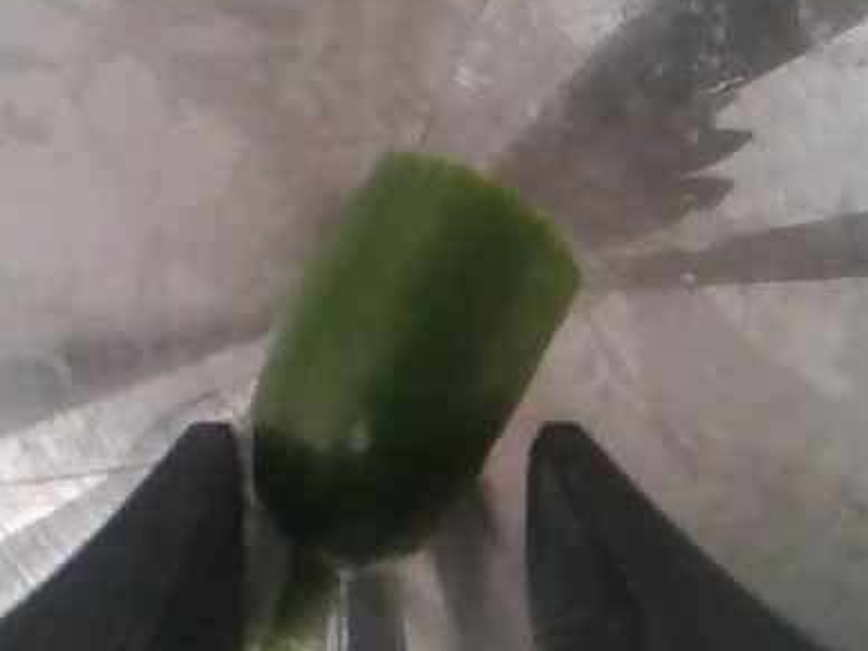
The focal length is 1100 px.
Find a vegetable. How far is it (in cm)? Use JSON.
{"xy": [410, 352], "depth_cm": 11.4}
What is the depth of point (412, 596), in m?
0.136
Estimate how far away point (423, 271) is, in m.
0.116
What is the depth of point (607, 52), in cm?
15.4
